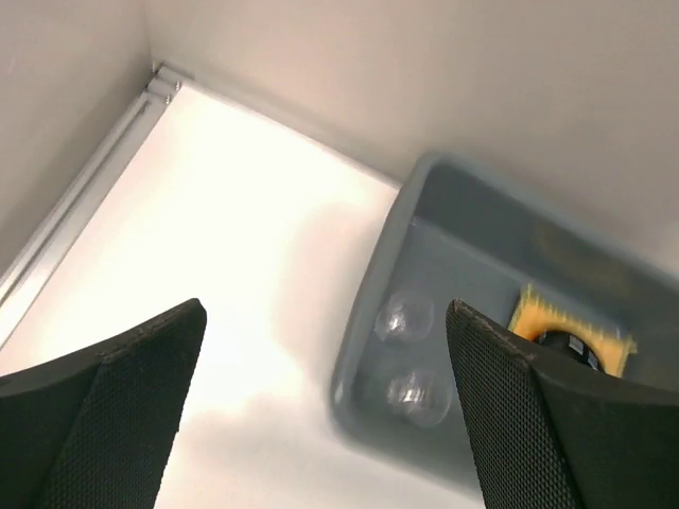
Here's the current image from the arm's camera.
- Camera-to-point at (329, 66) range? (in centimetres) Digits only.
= 51.3
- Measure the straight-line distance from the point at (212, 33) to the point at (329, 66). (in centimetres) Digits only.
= 15.8
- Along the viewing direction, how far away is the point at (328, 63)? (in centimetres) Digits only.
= 50.8
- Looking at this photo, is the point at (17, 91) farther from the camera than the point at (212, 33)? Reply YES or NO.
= NO
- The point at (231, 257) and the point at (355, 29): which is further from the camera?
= point at (231, 257)
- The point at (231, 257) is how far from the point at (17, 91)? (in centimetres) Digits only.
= 27.6
